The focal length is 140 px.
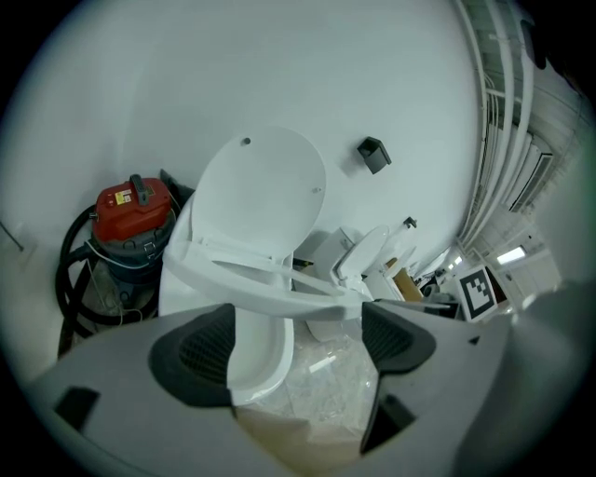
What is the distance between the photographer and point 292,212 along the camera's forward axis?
44.9cm

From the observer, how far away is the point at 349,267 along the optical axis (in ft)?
2.875

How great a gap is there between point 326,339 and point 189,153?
1349mm

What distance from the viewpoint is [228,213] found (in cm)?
37.3

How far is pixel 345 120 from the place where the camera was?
0.542 meters

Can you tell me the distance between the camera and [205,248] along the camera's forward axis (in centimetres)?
36.8

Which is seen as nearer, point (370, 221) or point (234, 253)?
point (234, 253)

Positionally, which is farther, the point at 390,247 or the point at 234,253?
the point at 390,247

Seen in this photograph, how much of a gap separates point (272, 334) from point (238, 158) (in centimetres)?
53.3

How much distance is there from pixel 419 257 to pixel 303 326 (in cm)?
333.3

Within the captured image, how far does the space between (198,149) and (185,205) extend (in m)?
0.356

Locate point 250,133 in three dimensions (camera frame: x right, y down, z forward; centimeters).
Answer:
(-11.0, -24.4, 27.8)

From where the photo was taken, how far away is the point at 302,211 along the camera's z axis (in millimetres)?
456

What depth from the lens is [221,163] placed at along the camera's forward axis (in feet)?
0.950

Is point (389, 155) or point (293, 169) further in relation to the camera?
point (389, 155)

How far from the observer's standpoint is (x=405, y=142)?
66.7cm

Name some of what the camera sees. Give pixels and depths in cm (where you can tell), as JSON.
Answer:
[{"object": "seat ring", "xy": [271, 279]}, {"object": "bowl", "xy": [257, 359], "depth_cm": 36.1}]

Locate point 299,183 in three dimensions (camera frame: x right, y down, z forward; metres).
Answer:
(0.008, -0.159, 0.404)
